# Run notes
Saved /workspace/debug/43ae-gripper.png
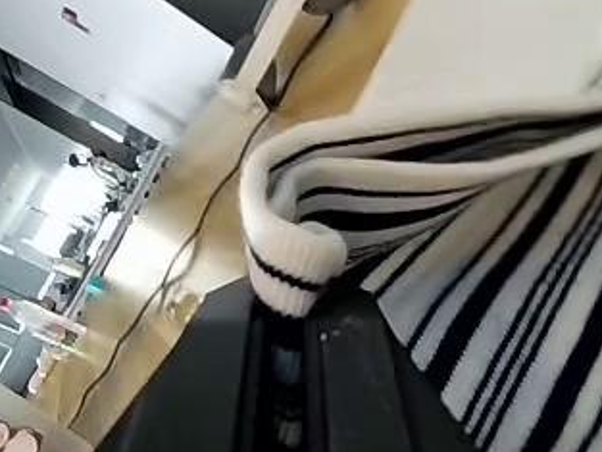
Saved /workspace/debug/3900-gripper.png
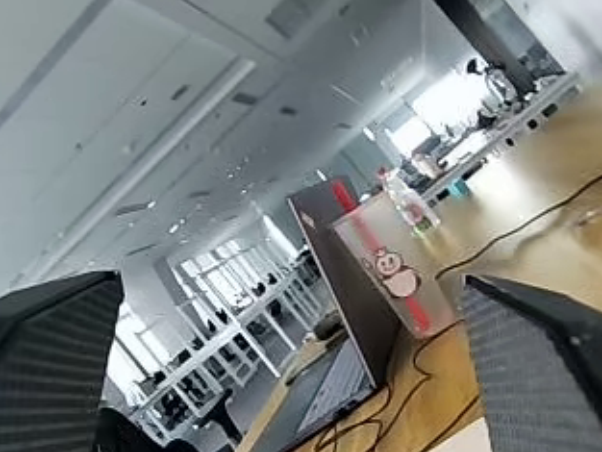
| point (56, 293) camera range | 8.1 cm |
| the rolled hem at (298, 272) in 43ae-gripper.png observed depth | 7.6 cm |
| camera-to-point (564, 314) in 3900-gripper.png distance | 7.1 cm |
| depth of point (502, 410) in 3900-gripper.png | 8.2 cm |
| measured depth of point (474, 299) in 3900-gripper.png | 9.3 cm |
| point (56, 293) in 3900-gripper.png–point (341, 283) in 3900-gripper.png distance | 58.0 cm |
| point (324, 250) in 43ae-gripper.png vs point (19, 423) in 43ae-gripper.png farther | Point (19, 423) in 43ae-gripper.png |
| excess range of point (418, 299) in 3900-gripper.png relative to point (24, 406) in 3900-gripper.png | 60.4 cm |
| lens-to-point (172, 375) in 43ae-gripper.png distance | 6.5 cm |
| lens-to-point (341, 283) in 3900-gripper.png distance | 65.3 cm |
